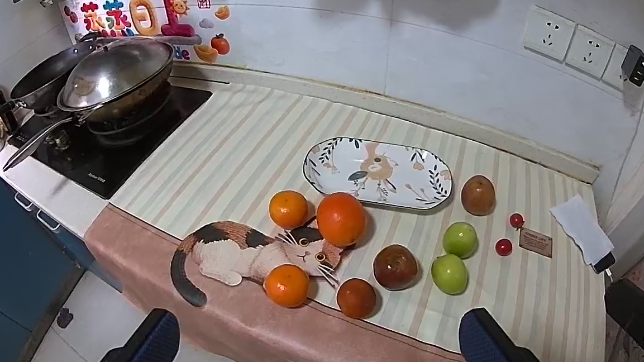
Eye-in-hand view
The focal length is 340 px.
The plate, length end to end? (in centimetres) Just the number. 28.4
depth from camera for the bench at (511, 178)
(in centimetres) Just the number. 64.2
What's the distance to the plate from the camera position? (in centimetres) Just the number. 64.6
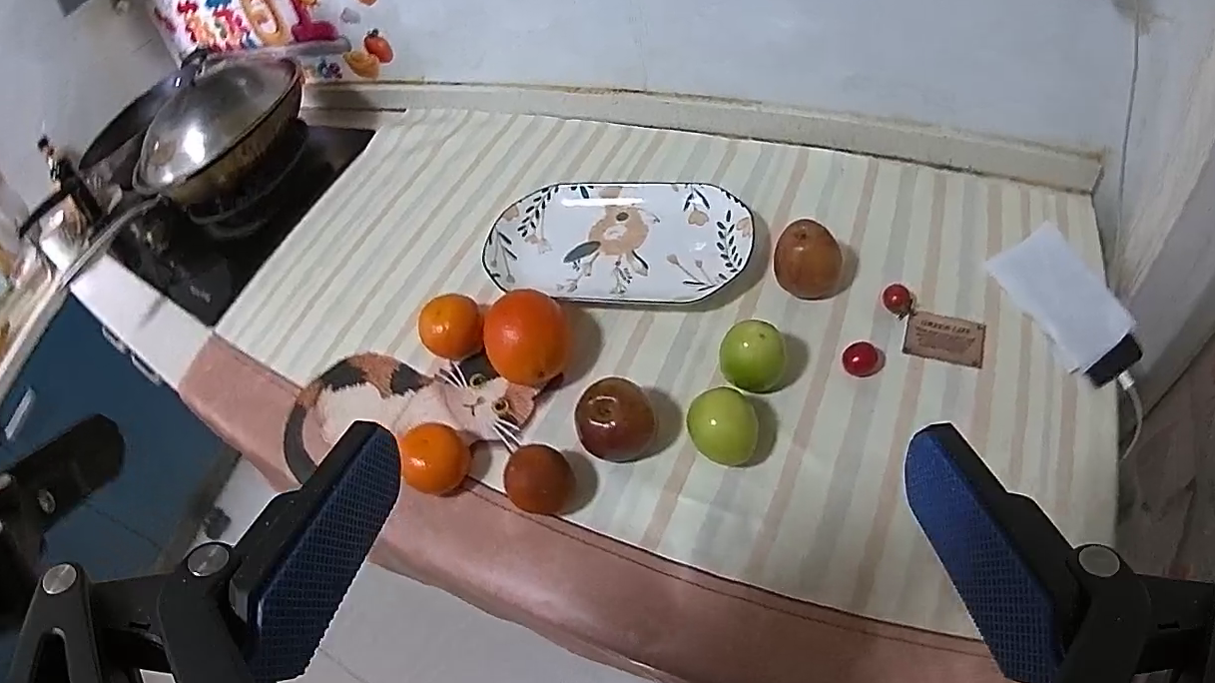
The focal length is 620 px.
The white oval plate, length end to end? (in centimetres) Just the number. 28.2
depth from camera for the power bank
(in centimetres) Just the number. 48.1
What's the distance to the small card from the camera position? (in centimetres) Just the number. 49.9
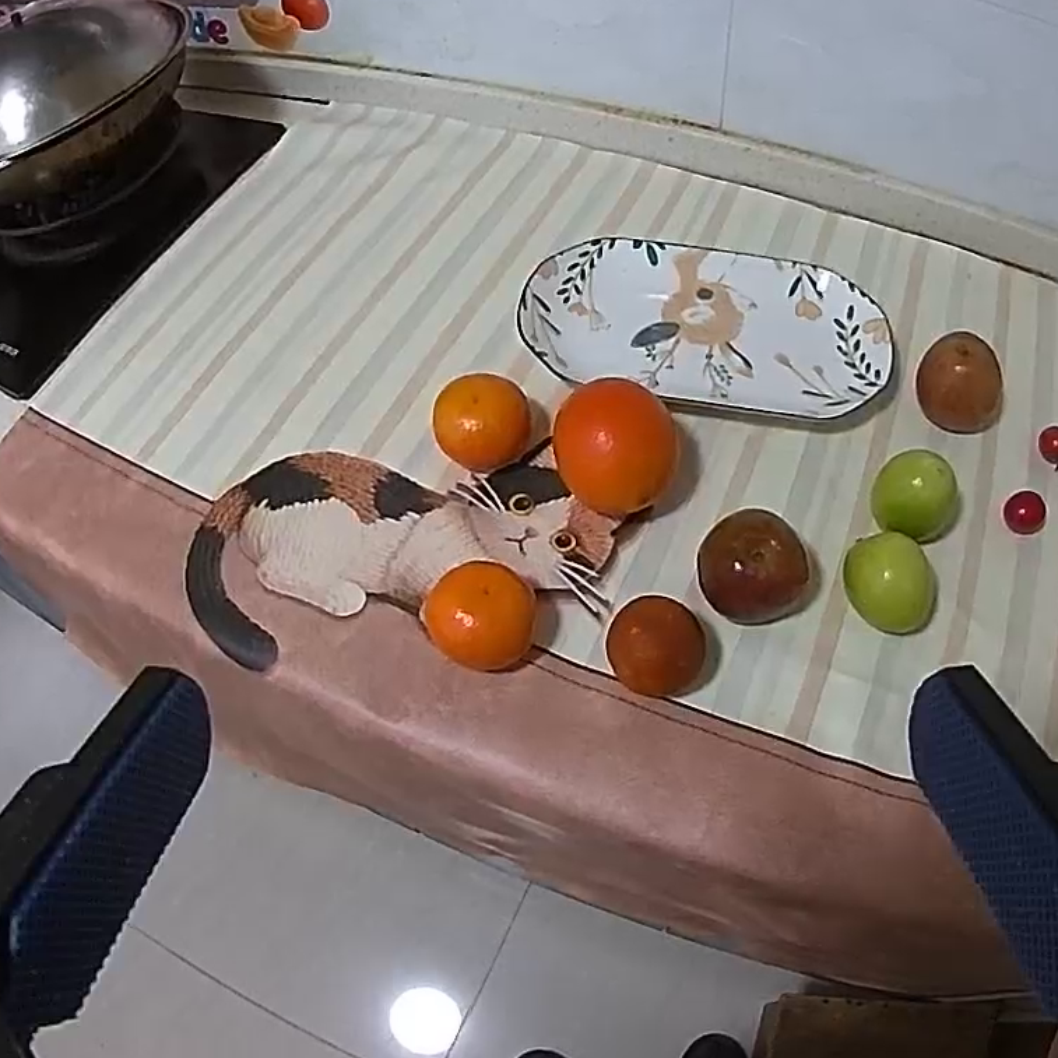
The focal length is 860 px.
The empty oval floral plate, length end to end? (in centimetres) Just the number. 28.5
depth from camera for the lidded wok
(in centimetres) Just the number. 61.0
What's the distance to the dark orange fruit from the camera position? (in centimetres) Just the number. 44.6
